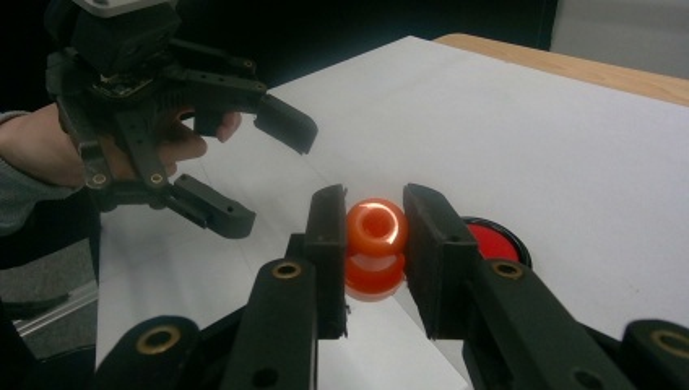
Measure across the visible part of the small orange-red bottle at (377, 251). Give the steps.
True size ≈ 2.8 cm
Edge pixels: (377, 199), (377, 299)
Size in the image = 299 − 199 = 100 px
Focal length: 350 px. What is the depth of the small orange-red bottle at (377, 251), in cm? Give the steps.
Distance = focal length × true size / size in the image = 350 × 2.8 / 100 = 9.8 cm
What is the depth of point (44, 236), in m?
1.116
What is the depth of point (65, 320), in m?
1.084
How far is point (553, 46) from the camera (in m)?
1.573
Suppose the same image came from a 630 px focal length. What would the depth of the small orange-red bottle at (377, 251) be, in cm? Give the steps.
Distance = focal length × true size / size in the image = 630 × 2.8 / 100 = 17.6 cm
